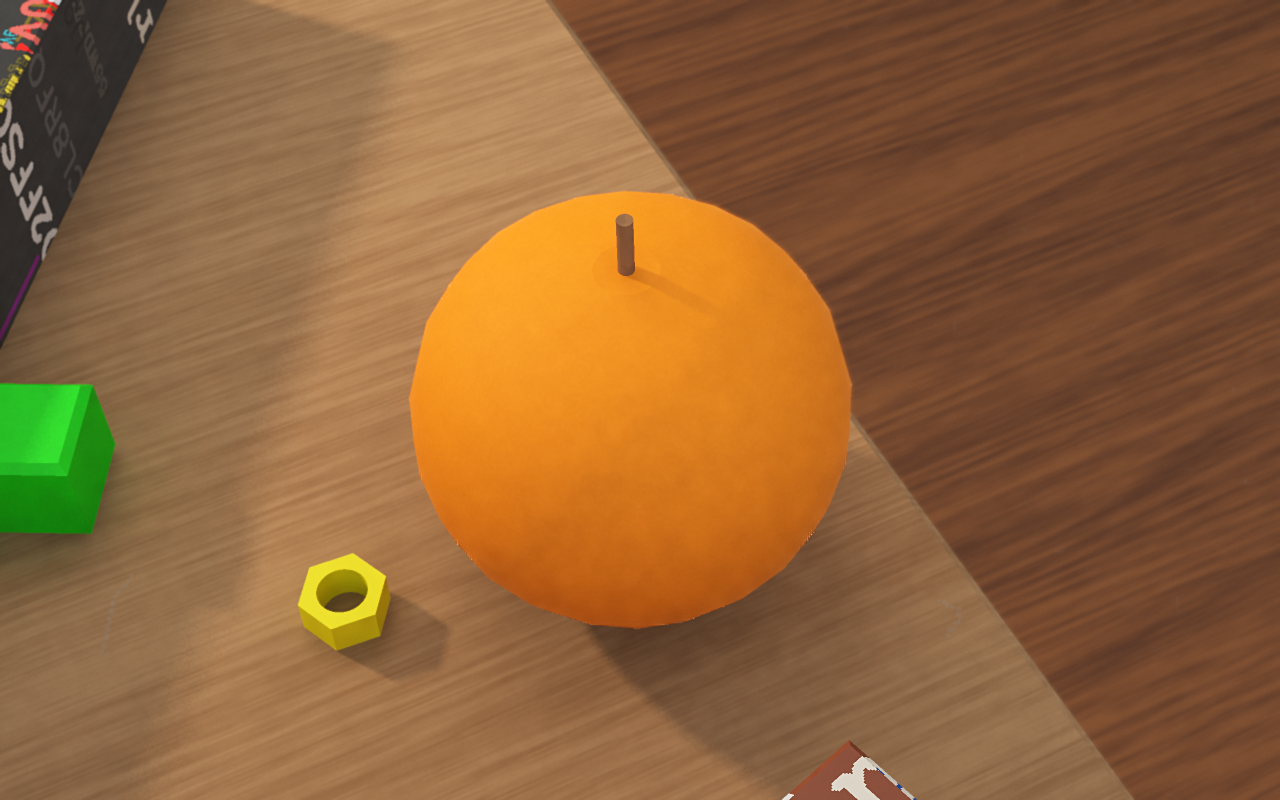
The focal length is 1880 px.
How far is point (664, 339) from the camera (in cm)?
26.5
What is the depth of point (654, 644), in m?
0.305
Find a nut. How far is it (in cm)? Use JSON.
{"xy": [335, 584], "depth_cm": 31.0}
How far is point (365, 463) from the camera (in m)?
0.330
